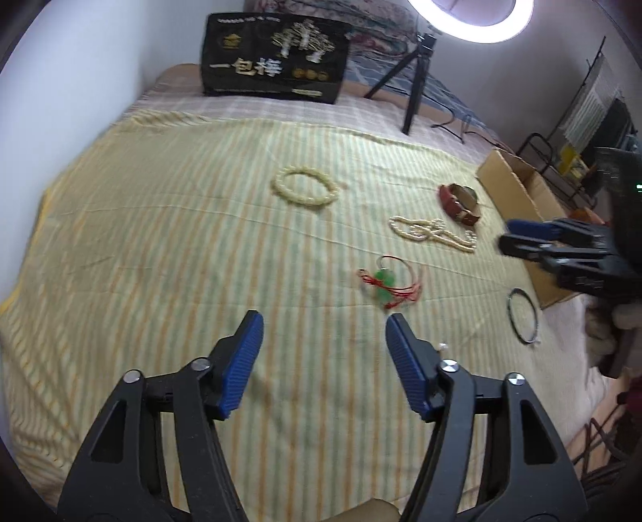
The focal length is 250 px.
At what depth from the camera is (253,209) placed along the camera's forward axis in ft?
0.663

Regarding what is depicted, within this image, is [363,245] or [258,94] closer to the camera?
[363,245]

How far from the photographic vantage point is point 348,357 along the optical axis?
0.158 metres

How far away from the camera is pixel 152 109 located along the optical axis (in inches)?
10.47

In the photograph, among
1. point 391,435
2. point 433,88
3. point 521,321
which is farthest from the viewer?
point 433,88

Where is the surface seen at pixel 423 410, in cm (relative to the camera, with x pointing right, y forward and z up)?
(3.2, 6.2, -4.9)

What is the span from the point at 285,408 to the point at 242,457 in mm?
45

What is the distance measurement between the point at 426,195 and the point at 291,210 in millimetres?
168

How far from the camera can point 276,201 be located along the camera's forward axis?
213 mm

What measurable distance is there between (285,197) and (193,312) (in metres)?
0.127

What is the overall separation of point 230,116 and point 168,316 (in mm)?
268

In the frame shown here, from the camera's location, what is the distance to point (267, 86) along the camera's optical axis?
32.2cm

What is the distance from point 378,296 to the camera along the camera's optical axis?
7.36 inches

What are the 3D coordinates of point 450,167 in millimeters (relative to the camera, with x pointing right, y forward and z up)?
(201, 333, 135)

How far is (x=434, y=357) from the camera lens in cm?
7.8

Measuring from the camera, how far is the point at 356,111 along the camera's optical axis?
0.367 meters

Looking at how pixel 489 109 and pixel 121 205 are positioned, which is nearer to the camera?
pixel 121 205

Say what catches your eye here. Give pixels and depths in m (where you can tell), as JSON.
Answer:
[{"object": "red-brown leather band", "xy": [459, 200]}, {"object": "yellow striped cloth", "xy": [140, 241], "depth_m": 0.160}, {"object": "dark thin bangle", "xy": [521, 315]}, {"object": "black gift bag", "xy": [275, 58], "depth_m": 0.291}, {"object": "pearl necklace", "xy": [433, 235]}, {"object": "tiny pearl", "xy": [443, 346], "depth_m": 0.174}]
